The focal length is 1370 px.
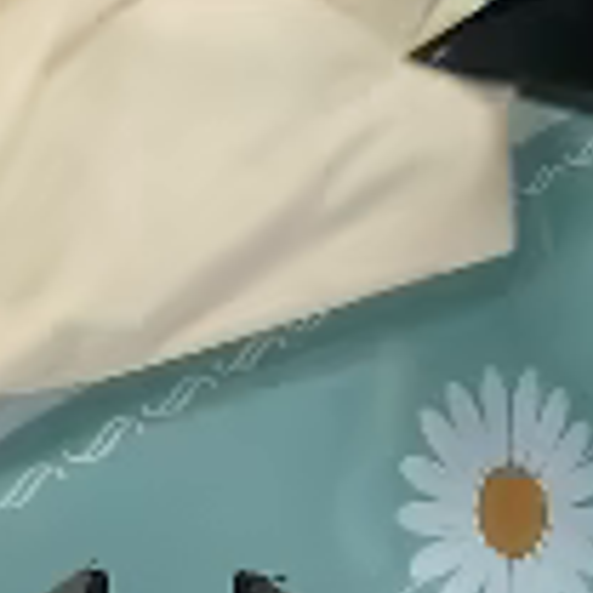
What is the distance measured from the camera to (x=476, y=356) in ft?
1.854

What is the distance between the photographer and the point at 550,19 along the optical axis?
47.2 centimetres

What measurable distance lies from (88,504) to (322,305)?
0.112m

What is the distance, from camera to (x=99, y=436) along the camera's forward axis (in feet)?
1.523

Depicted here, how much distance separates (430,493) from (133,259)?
0.541 ft

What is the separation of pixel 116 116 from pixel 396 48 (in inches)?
4.42

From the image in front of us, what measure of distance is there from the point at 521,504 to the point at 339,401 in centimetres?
9.9

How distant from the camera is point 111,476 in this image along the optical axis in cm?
46.4

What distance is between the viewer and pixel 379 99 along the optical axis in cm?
50.5

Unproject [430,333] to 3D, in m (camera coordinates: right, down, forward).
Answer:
(0.053, 0.015, 0.553)

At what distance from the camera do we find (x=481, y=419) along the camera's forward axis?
56.2 centimetres

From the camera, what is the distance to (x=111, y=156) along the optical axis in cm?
46.0

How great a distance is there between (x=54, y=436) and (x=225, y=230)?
0.090 m

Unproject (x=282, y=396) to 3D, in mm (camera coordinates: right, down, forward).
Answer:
(-5, 37, 509)

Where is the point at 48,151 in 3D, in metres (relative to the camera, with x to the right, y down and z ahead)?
(-0.082, -0.048, 0.454)

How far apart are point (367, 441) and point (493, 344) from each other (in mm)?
77

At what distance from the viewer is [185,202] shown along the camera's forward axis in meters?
0.465

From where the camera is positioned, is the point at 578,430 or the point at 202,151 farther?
the point at 578,430

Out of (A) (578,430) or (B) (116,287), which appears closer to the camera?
(B) (116,287)

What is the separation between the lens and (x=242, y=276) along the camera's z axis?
477mm
